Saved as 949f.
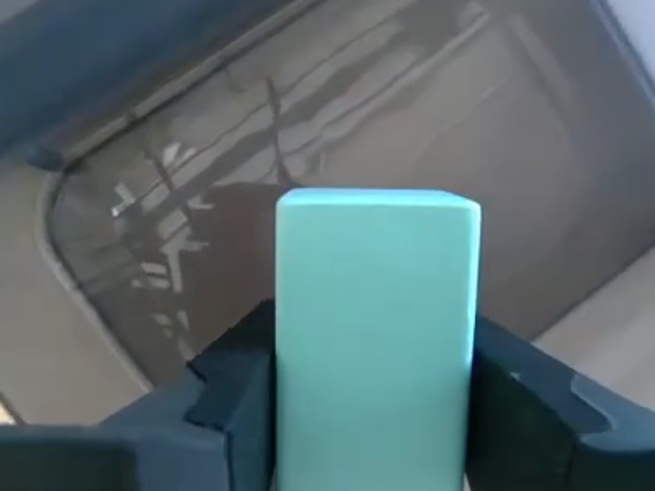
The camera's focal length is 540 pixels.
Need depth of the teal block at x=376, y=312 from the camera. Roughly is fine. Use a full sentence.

Along the camera's viewing axis, the teal block at x=376, y=312 is 78 millimetres out.

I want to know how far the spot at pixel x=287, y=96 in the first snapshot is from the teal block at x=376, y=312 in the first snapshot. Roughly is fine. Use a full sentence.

The vector from the spot at pixel x=287, y=96 in the first snapshot to the teal block at x=376, y=312 in the first snapshot has a length of 90 millimetres.

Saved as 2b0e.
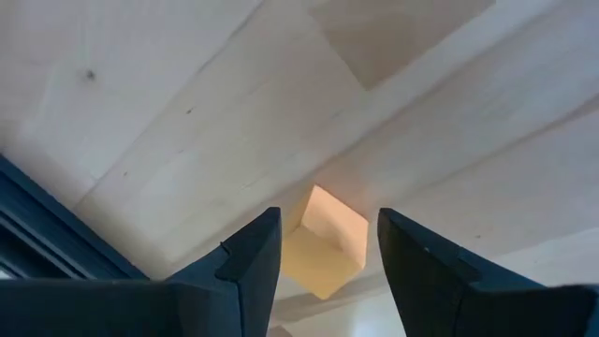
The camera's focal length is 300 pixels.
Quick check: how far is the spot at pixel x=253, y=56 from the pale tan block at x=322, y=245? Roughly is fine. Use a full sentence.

The distance of the spot at pixel x=253, y=56 from the pale tan block at x=322, y=245 is about 75 millimetres.

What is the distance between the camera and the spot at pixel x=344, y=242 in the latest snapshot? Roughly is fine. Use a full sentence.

Looking through the camera, the spot at pixel x=344, y=242 in the latest snapshot is about 117 millimetres away.

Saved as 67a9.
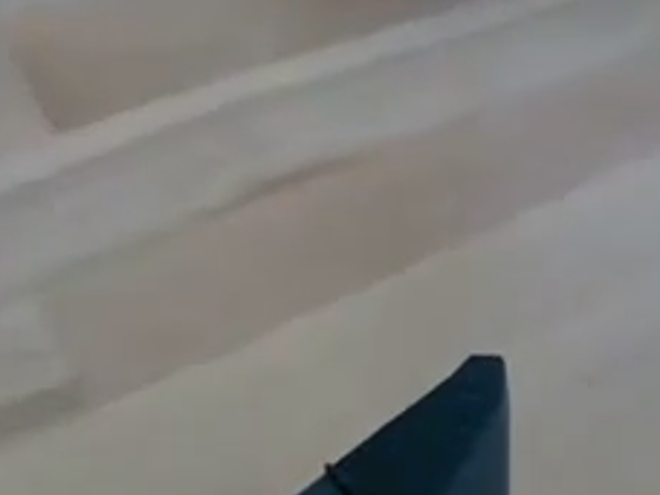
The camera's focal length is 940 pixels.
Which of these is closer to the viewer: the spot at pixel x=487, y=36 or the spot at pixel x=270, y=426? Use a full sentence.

Looking at the spot at pixel x=487, y=36 and the spot at pixel x=270, y=426, the camera sits closer to the spot at pixel x=270, y=426.

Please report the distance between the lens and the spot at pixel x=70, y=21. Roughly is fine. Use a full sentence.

In this image, the depth of the spot at pixel x=70, y=21 is roughly 368 millimetres.

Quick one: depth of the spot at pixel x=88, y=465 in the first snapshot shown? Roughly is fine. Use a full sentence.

From where the picture was taken, the spot at pixel x=88, y=465 in the first snapshot shown is about 35 millimetres away.

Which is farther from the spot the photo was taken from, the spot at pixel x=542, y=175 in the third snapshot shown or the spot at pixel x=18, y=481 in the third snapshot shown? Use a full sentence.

Of the spot at pixel x=542, y=175 in the third snapshot shown and the spot at pixel x=18, y=481 in the third snapshot shown, the more remote from the camera is the spot at pixel x=542, y=175 in the third snapshot shown.

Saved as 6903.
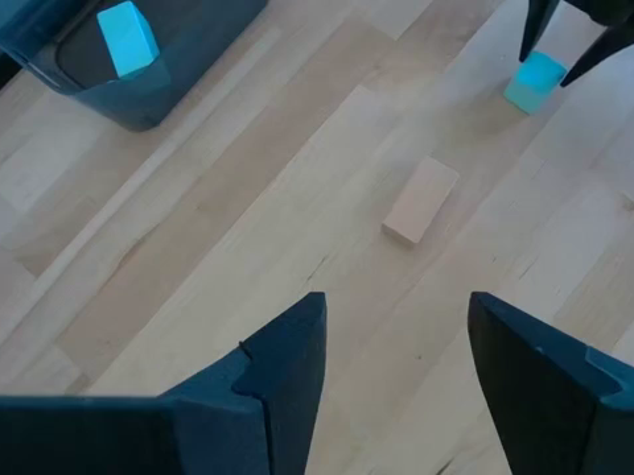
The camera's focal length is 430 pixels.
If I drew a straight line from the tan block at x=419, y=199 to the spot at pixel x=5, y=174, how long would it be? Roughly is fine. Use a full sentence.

The real-world distance between the tan block at x=419, y=199 and the spot at pixel x=5, y=174 is approximately 346 millimetres.

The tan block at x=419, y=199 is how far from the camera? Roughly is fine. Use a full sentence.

Relative to the camera, the tan block at x=419, y=199 sits at a depth of 310 millimetres.

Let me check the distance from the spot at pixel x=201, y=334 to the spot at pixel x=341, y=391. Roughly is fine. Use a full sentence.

Taking depth into account, the spot at pixel x=201, y=334 and the spot at pixel x=341, y=391 are 116 millimetres apart.

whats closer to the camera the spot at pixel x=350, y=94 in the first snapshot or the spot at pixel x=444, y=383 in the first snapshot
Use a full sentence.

Of the spot at pixel x=350, y=94 in the first snapshot and the spot at pixel x=444, y=383 in the first snapshot, the one in front from the camera's view is the spot at pixel x=444, y=383 in the first snapshot.

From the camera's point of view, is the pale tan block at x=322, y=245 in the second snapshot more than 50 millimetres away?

Yes

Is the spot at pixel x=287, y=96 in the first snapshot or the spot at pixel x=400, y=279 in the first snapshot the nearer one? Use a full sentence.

Depth-wise, of the spot at pixel x=287, y=96 in the first snapshot and the spot at pixel x=400, y=279 in the first snapshot, the nearer is the spot at pixel x=400, y=279 in the first snapshot.

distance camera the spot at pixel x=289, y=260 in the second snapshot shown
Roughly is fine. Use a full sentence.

The photo places the spot at pixel x=289, y=260 in the second snapshot shown at a depth of 118 millimetres.

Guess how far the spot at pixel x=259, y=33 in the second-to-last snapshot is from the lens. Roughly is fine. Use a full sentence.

The spot at pixel x=259, y=33 in the second-to-last snapshot appears at a camera distance of 383 millimetres.

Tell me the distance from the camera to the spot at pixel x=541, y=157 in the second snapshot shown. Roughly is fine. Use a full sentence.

The spot at pixel x=541, y=157 in the second snapshot shown sits 106 millimetres from the camera.

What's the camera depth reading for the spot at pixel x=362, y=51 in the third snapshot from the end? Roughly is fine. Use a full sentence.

Seen from the camera, the spot at pixel x=362, y=51 in the third snapshot from the end lies at a depth of 103 millimetres.

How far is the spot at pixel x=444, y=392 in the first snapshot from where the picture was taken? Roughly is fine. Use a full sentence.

Measured from the camera, the spot at pixel x=444, y=392 in the first snapshot is 79 millimetres away.

